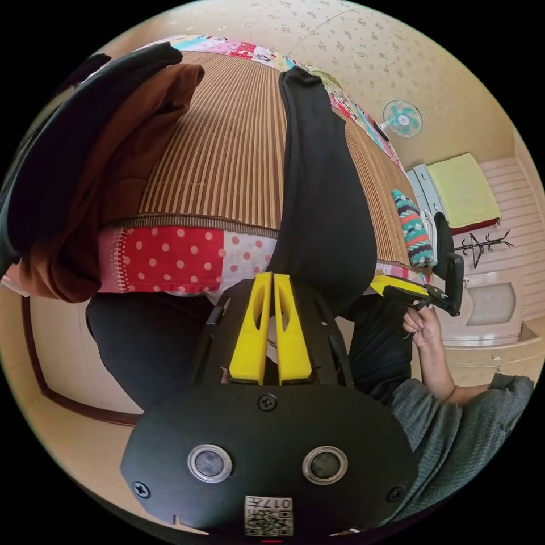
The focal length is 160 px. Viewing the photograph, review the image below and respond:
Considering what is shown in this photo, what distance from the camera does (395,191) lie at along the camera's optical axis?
23.28 inches

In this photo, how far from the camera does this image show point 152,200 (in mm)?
143

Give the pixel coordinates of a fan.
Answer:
(402, 118)

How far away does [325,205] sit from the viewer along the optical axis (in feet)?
0.889

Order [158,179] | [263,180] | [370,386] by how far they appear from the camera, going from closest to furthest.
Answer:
1. [158,179]
2. [263,180]
3. [370,386]

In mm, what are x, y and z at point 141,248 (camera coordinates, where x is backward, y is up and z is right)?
(-140, 32, -148)

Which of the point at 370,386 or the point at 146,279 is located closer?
the point at 146,279

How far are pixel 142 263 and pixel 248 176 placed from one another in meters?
0.184

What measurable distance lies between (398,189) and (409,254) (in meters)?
0.443

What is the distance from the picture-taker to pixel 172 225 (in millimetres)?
153

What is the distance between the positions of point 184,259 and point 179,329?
0.282 feet

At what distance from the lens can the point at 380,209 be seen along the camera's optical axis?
0.461 m

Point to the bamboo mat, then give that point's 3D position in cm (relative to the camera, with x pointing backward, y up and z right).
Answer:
(227,147), at (-19.2, 20.1, -7.2)

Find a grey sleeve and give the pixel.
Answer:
(454, 420)

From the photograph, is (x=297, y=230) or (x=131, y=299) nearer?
(x=131, y=299)

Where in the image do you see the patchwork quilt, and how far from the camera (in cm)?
(170, 258), 15.8 cm

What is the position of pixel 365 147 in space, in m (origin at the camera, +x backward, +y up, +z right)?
(-0.550, 0.646, 0.455)

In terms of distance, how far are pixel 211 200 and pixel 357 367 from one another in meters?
0.619

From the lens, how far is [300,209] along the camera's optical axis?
0.243 m

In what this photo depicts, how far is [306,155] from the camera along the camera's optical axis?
0.272m

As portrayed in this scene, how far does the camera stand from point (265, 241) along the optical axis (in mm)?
209
